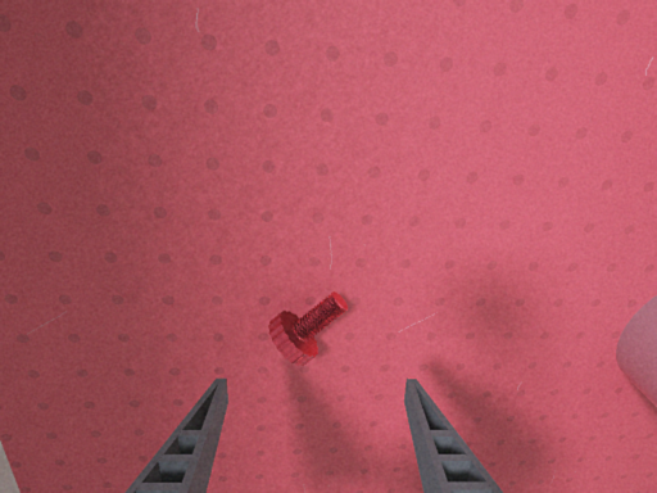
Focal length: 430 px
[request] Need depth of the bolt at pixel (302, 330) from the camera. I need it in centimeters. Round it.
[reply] 22 cm
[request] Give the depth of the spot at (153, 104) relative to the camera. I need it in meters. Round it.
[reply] 0.18 m
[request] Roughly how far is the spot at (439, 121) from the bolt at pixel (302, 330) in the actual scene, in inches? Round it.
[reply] 5 in
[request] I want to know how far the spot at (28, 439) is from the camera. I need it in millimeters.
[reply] 253 mm
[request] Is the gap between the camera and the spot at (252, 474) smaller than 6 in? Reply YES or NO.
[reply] NO
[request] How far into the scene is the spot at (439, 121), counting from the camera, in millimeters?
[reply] 193 mm
